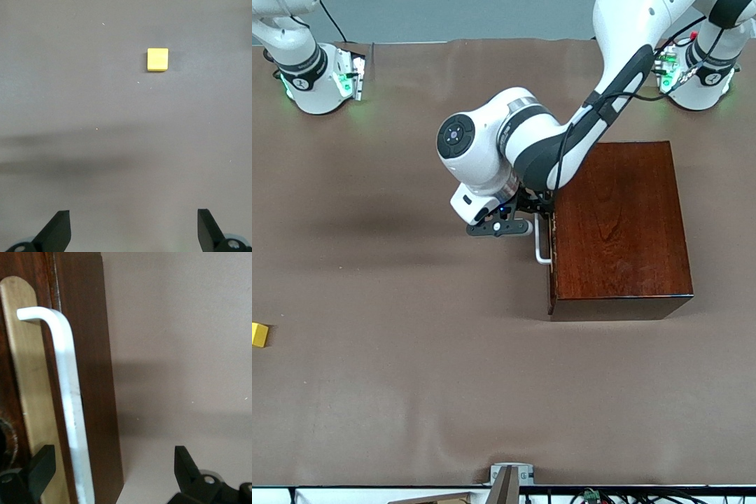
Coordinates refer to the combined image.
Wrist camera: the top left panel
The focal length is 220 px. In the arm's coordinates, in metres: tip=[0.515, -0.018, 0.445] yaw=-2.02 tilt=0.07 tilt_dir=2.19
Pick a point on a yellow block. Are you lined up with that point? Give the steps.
Yellow block: pixel (158, 59)
Where the gripper would land: (148, 127)
Gap right in the image ≈ 0.028 m
Gap up in the image ≈ 0.174 m
Image right, in the arm's axes = (cos(yaw), sin(yaw)) = (cos(-2.02), sin(-2.02)) = (-0.434, -0.901)
Image up, in the arm's axes = (-sin(yaw), cos(yaw)) = (0.901, -0.434)
Move = gap right × image right + gap up × image up = 0.028 × (-0.434, -0.901) + 0.174 × (0.901, -0.434) = (0.145, -0.101) m
Target = tip + move = (0.515, -0.018) + (0.145, -0.101) = (0.660, -0.119) m
Distance to move = √(0.145² + (-0.101)²) = 0.177 m
Lined up (within 0.02 m)? 0.177 ≥ 0.02, so no
